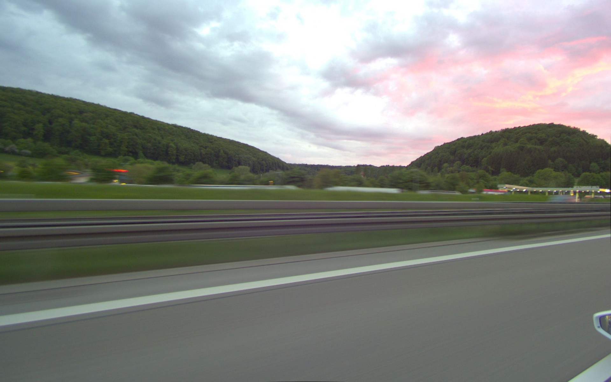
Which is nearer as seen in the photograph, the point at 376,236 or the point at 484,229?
the point at 376,236

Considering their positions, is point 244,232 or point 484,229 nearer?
point 244,232

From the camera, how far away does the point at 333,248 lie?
299 inches

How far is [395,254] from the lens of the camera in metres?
7.88

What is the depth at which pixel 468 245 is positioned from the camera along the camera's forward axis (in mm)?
9636

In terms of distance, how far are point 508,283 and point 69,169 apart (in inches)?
2920

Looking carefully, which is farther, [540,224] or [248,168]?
[248,168]

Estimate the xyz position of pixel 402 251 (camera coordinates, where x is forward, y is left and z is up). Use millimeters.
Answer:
(8177, -2475, -1463)

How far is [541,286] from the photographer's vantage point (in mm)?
5441

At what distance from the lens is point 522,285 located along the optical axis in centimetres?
542

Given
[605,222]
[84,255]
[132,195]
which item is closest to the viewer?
[84,255]

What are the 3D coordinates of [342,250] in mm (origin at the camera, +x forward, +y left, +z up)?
(7492, -831, -1311)

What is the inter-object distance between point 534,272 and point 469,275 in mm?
1478

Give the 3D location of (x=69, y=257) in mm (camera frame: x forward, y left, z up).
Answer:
(5531, 4214, -1079)

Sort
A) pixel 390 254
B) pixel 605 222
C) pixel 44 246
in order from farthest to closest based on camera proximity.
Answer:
pixel 605 222 → pixel 390 254 → pixel 44 246

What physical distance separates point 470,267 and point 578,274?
6.51ft

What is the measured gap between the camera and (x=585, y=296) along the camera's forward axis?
495 cm

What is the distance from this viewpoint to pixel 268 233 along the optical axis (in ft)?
21.8

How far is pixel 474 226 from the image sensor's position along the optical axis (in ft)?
34.3

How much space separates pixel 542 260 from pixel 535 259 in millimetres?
150

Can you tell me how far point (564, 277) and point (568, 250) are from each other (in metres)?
4.13

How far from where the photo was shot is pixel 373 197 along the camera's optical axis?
124ft

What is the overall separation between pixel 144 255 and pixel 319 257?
353cm
